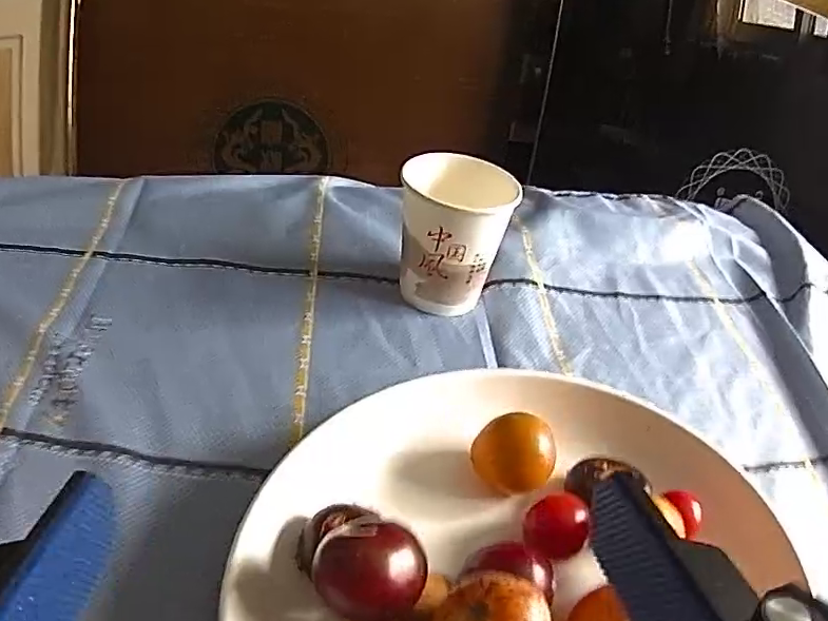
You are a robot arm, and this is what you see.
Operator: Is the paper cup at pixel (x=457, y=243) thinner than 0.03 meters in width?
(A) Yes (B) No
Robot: B
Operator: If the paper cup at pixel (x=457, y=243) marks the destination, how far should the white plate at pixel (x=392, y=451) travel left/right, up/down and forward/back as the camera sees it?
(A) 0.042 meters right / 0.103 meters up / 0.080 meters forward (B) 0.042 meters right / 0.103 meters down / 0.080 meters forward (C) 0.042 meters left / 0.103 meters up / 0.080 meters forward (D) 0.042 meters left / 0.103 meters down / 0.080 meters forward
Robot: A
